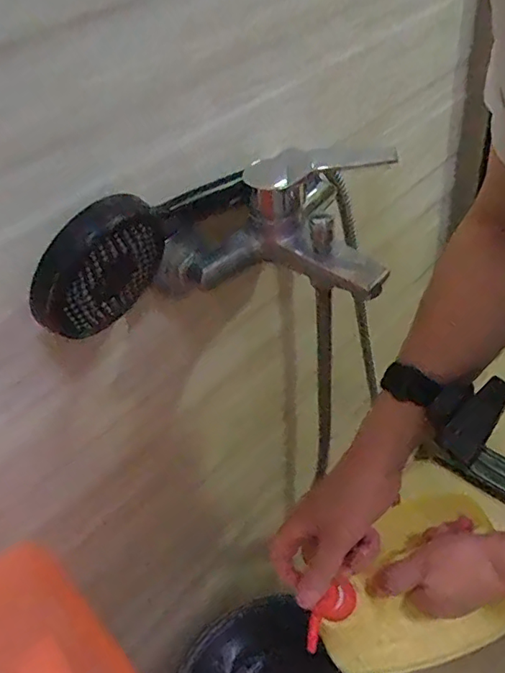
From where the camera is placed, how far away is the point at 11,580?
11.81 inches

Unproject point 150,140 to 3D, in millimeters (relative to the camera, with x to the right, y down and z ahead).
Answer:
(-75, -145, 386)

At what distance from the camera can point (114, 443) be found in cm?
49.2

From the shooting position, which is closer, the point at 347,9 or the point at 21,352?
the point at 21,352

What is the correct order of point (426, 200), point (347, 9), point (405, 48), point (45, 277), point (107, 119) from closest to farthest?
1. point (45, 277)
2. point (107, 119)
3. point (347, 9)
4. point (405, 48)
5. point (426, 200)

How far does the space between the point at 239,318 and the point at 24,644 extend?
346mm

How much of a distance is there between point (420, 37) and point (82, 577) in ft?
2.243

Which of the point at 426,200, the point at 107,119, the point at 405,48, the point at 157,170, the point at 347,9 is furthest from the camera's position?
the point at 426,200

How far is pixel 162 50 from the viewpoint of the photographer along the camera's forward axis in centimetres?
36.2

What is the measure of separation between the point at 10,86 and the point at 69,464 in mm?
303

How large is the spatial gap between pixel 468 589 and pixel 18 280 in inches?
16.04

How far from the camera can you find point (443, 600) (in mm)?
421

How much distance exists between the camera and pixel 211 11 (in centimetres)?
37.2

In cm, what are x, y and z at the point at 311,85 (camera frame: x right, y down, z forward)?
(5.5, -23.2, 48.5)

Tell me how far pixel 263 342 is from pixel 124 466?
203mm

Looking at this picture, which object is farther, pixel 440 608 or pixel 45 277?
pixel 440 608

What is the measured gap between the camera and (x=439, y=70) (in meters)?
0.633

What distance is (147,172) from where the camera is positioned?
0.394 meters

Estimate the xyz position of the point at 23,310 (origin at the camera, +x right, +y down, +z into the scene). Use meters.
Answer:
(-0.161, -0.018, 0.368)

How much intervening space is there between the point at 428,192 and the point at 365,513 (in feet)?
1.676

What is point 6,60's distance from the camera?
0.994 ft

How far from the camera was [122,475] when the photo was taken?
1.724 feet

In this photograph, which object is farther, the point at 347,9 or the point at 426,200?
the point at 426,200
